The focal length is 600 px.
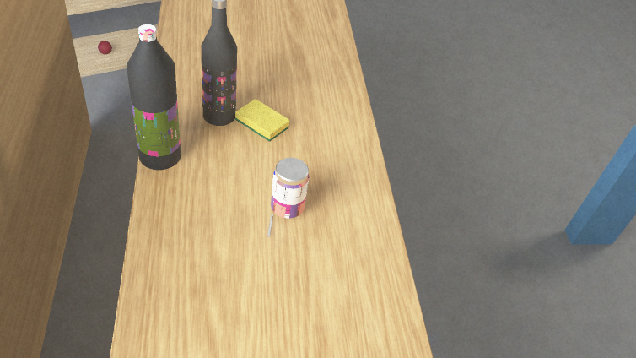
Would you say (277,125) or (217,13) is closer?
(217,13)

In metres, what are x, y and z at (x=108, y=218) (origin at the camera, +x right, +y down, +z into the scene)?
(-0.692, 0.129, 1.958)

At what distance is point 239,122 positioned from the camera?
1383mm

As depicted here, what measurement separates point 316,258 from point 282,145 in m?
0.32

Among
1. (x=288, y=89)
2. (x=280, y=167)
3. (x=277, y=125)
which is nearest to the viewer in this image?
(x=280, y=167)

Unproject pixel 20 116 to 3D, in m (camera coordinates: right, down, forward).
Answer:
(-0.727, -0.154, 1.453)

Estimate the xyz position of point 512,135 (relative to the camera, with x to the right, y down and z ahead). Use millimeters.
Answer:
(809, -181, 2508)

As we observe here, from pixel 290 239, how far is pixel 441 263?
963 millimetres

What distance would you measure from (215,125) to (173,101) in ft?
0.72

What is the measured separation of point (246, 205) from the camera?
1.21 m

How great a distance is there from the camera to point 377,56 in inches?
109.89

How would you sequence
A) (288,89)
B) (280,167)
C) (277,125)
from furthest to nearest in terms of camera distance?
(288,89)
(277,125)
(280,167)

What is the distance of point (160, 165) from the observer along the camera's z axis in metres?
1.24

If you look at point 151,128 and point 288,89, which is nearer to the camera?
point 151,128

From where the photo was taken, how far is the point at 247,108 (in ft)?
4.55

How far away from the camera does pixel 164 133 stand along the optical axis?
118.8 cm

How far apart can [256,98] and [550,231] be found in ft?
4.15

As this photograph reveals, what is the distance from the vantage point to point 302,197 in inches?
46.01

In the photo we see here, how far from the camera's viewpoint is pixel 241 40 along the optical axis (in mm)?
1618

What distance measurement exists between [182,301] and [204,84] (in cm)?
49.5

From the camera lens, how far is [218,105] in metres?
1.33

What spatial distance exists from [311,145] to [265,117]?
12.5 cm
